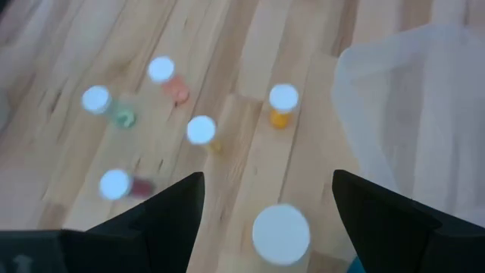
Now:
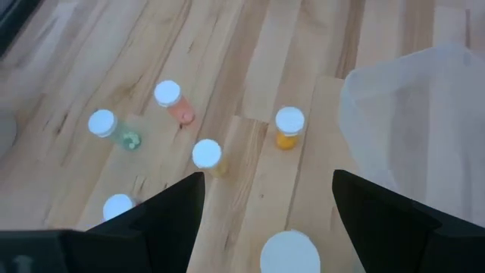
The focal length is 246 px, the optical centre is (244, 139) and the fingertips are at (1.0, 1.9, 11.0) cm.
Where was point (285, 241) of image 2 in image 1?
[278, 215]
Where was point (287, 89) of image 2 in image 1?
[282, 68]
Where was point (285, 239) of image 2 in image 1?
[277, 212]
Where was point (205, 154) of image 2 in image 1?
[199, 130]
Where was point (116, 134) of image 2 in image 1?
[110, 112]
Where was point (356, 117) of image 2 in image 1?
[350, 96]
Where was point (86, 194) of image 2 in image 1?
[82, 170]
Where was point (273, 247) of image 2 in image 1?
[267, 221]
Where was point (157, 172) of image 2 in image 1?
[152, 149]
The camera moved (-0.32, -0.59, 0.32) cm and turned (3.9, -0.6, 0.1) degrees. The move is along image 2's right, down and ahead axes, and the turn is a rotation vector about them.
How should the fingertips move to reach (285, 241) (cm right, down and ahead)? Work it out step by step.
Match in image 1: (278, 215)
Lens distortion: small
Without the rotation = (278, 215) rotated by (-3.9, 0.6, -0.1) degrees = (282, 234)
Parallax in y = 234 - 241 = -7 px, too small to triangulate
Estimated depth ≈ 18.7 cm
Right of the camera = (x - centre x) * depth / focal length = (285 - 244) * 18.7 / 246 = 3.1 cm
Down from the camera = (y - centre y) * depth / focal length = (241 - 139) * 18.7 / 246 = 7.8 cm
From the fingertips = (right, down, depth) - fingertips = (3.1, 7.8, 18.7) - (1.0, 1.9, 11.0) = (2.1, 5.9, 7.7) cm
Between the fingers? no
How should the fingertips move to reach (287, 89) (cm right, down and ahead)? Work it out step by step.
Match in image 1: (282, 68)
Lens distortion: small
Without the rotation = (282, 68) rotated by (-3.9, 0.6, -0.1) degrees = (284, 86)
Parallax in x = 284 - 287 = -3 px, too small to triangulate
Estimated depth ≈ 30.4 cm
Right of the camera = (x - centre x) * depth / focal length = (287 - 244) * 30.4 / 246 = 5.3 cm
Down from the camera = (y - centre y) * depth / focal length = (89 - 139) * 30.4 / 246 = -6.2 cm
From the fingertips = (right, down, depth) - fingertips = (5.3, -6.2, 30.4) - (1.0, 1.9, 11.0) = (4.3, -8.1, 19.4) cm
Between the fingers? no
